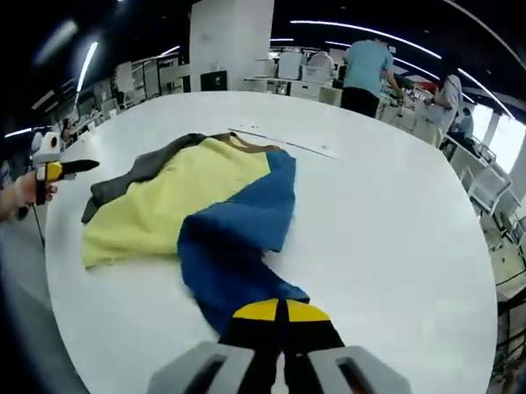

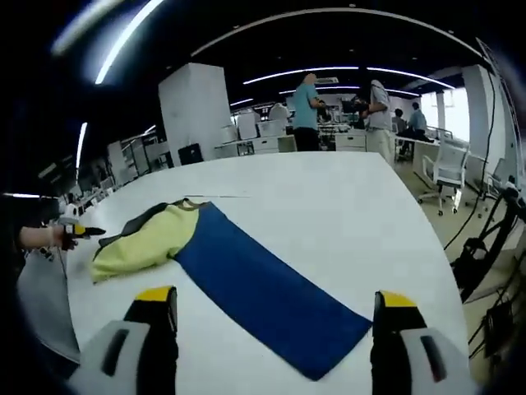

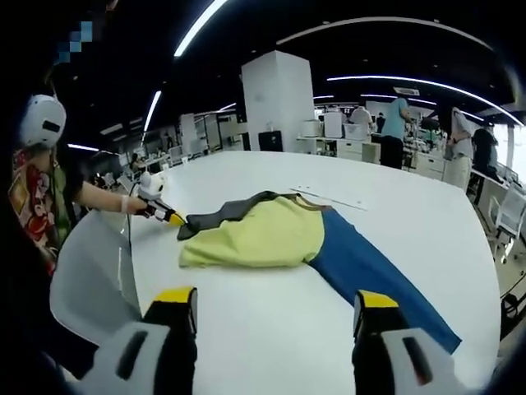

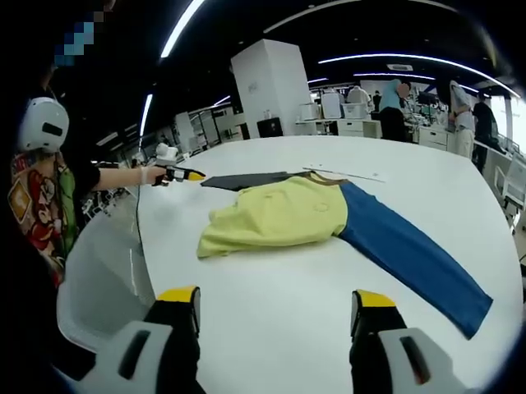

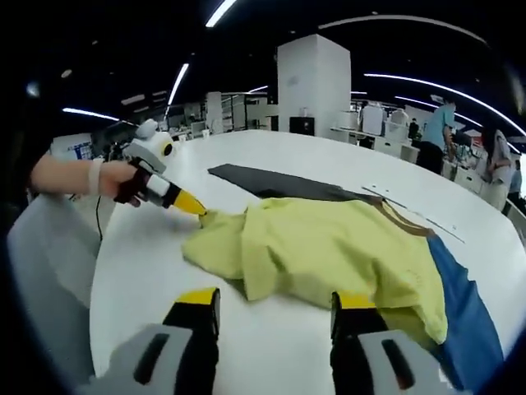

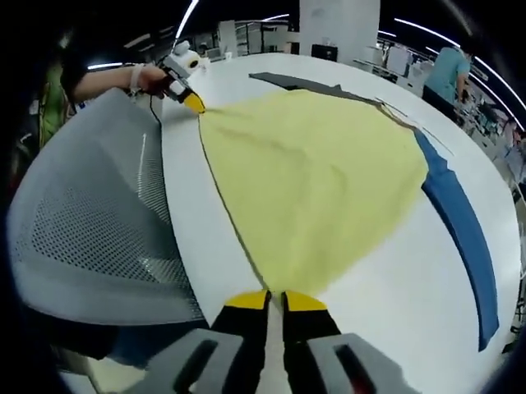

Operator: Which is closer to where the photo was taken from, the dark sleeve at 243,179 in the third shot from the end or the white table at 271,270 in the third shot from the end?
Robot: white table
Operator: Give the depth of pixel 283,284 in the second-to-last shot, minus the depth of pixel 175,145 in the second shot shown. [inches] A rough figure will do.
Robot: -102
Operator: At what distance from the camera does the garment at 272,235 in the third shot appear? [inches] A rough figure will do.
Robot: 15
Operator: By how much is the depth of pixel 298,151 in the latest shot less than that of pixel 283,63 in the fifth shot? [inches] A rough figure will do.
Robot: 84
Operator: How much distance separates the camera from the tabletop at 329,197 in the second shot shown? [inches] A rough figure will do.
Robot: 16
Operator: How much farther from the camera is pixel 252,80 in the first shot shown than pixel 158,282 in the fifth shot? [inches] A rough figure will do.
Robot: 90
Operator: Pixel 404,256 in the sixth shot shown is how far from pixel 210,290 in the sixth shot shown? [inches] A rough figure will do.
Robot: 7
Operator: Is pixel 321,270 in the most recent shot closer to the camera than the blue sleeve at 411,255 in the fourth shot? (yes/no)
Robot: Yes
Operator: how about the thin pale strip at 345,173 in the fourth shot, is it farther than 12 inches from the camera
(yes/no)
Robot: Yes
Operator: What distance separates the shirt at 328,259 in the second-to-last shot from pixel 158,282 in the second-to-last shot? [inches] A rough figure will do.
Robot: 8
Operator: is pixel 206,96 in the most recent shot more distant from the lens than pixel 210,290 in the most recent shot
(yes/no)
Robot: Yes
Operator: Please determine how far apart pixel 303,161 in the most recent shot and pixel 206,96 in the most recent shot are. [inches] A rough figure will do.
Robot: 15
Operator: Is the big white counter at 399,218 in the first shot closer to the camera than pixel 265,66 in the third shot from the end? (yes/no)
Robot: Yes
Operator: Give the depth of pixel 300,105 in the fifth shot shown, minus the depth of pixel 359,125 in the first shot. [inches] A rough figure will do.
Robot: 74
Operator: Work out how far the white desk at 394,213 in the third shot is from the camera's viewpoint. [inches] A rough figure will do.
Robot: 16
